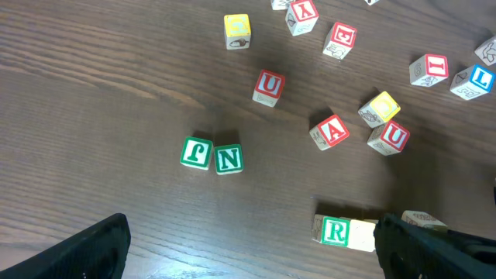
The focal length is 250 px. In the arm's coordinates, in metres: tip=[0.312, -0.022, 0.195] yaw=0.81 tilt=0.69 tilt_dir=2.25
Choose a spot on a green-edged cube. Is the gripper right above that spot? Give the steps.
Green-edged cube: at (331, 228)
Where the gripper would land: (228, 208)
Offset right in the picture ≈ 0.109 m
Offset up in the picture ≈ -0.019 m
Picture right, in the arm's axes = (cos(yaw), sin(yaw)) = (cos(0.81), sin(0.81)) = (0.689, 0.724)
Picture up, in the arm's axes = (-sin(yaw), cos(yaw)) = (-0.724, 0.689)
Move = offset right × picture right + offset up × picture up = 0.109 × (0.689, 0.724) + (-0.019) × (-0.724, 0.689) = (0.089, 0.066) m
New position = tip + move = (0.312, -0.022) + (0.089, 0.066) = (0.401, 0.044) m
Distance to move = √(0.089² + 0.066²) = 0.111 m
Lined up (within 0.02 m)? 0.111 ≥ 0.02, so no
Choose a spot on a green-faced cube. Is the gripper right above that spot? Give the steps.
Green-faced cube: at (197, 148)
Where the gripper would land: (228, 208)
Offset right in the picture ≈ -0.037 m
Offset up in the picture ≈ 0.065 m
Picture right, in the arm's axes = (cos(yaw), sin(yaw)) = (cos(0.81), sin(0.81)) = (0.689, 0.724)
Picture up, in the arm's axes = (-sin(yaw), cos(yaw)) = (-0.724, 0.689)
Move = offset right × picture right + offset up × picture up = -0.037 × (0.689, 0.724) + 0.065 × (-0.724, 0.689) = (-0.073, 0.018) m
New position = tip + move = (0.312, -0.022) + (-0.073, 0.018) = (0.239, -0.004) m
Distance to move = √((-0.073)² + 0.018²) = 0.075 m
Lined up (within 0.02 m)? 0.075 ≥ 0.02, so no
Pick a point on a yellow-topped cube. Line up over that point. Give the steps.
Yellow-topped cube: at (236, 27)
Where the gripper would land: (228, 208)
Offset right in the picture ≈ 0.003 m
Offset up in the picture ≈ 0.214 m
Picture right, in the arm's axes = (cos(yaw), sin(yaw)) = (cos(0.81), sin(0.81)) = (0.689, 0.724)
Picture up, in the arm's axes = (-sin(yaw), cos(yaw)) = (-0.724, 0.689)
Move = offset right × picture right + offset up × picture up = 0.003 × (0.689, 0.724) + 0.214 × (-0.724, 0.689) = (-0.153, 0.150) m
New position = tip + move = (0.312, -0.022) + (-0.153, 0.150) = (0.159, 0.128) m
Distance to move = √((-0.153)² + 0.150²) = 0.214 m
Lined up already (within 0.02 m)? 0.214 ≥ 0.02, so no
